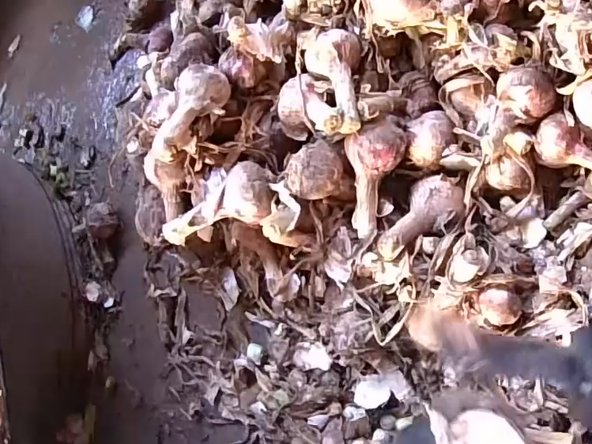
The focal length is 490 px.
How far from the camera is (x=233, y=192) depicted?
480 mm

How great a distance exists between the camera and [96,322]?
71.2 centimetres

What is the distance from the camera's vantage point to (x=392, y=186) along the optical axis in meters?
0.494

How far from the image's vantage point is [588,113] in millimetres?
361

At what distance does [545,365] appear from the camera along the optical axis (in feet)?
0.949

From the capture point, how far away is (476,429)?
23.5 cm

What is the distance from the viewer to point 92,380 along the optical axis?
2.302 ft
